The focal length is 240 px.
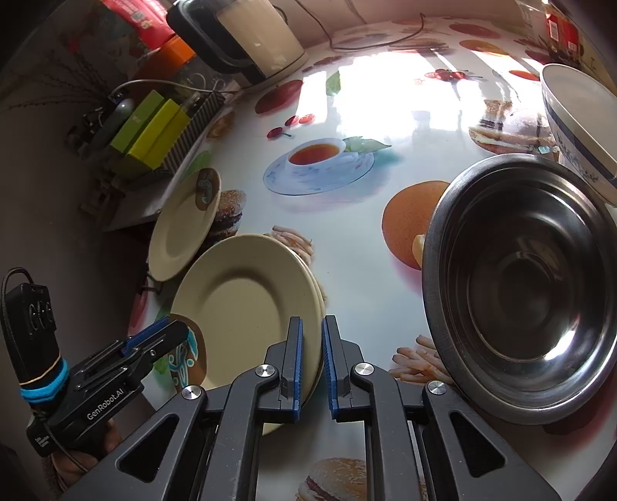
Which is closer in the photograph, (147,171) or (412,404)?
(412,404)

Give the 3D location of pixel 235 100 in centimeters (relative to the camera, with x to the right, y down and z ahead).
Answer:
(-14.1, -31.7, 37.1)

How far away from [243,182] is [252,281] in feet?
0.428

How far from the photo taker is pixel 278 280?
146 mm

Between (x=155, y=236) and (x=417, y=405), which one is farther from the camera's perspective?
(x=155, y=236)

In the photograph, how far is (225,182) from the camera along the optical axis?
25.9 cm

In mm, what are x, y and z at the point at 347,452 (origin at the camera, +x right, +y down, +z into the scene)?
(23, 114, 107)

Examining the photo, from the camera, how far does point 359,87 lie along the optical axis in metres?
0.211

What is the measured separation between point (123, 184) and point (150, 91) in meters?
0.324

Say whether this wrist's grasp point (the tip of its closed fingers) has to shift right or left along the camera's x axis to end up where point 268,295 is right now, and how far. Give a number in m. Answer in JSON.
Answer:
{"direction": "left", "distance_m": 0.026}

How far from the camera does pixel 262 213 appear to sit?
0.206m

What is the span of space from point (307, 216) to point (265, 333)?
91 mm

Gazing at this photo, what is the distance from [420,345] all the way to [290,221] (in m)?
0.131

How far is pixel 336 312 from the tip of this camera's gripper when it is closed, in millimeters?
23

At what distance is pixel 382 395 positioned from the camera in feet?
0.206

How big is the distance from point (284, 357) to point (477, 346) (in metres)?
0.099

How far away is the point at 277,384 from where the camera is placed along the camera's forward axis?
0.245ft

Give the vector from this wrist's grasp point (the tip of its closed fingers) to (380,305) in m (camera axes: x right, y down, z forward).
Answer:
(0.041, -0.012, 0.003)

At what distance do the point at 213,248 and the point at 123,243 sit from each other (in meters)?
0.970

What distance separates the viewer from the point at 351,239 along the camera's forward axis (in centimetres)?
15.5

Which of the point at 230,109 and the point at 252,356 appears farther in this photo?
the point at 230,109

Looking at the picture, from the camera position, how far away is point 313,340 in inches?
4.59

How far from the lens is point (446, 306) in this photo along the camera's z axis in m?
0.085

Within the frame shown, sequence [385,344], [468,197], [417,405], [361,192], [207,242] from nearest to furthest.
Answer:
[417,405]
[468,197]
[385,344]
[361,192]
[207,242]

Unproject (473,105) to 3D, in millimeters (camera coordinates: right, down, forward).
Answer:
(149, -142, 139)

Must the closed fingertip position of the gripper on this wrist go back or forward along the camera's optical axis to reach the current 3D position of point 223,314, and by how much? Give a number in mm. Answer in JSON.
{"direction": "forward", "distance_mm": 36}

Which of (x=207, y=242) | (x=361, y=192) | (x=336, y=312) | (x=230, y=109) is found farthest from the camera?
(x=230, y=109)
